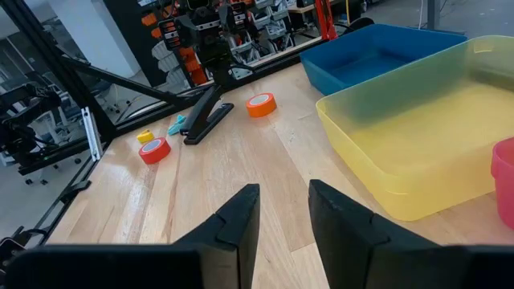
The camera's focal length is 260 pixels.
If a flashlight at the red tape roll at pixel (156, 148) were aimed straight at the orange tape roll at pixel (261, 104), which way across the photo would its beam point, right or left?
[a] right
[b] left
[a]
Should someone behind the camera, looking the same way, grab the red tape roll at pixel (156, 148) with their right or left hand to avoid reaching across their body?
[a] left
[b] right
[a]
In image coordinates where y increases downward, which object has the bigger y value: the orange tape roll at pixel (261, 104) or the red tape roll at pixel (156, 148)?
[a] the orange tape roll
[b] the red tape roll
[b]
